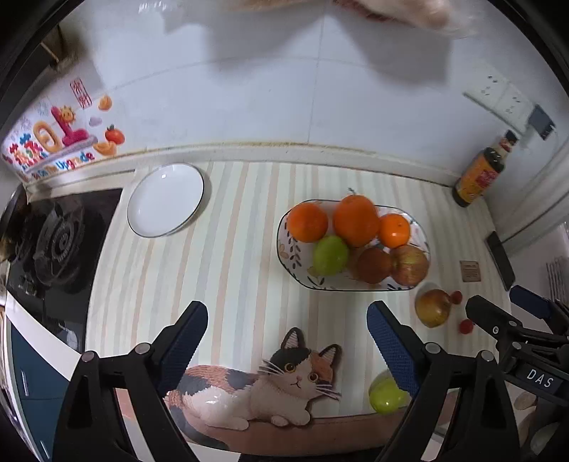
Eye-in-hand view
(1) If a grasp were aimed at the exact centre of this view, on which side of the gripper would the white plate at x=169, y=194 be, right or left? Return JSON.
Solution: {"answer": "left"}
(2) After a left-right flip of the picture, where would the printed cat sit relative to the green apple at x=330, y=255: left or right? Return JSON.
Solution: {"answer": "right"}
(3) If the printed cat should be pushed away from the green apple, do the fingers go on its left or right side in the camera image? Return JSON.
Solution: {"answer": "right"}
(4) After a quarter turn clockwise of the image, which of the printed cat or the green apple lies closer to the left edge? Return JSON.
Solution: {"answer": "the printed cat"}
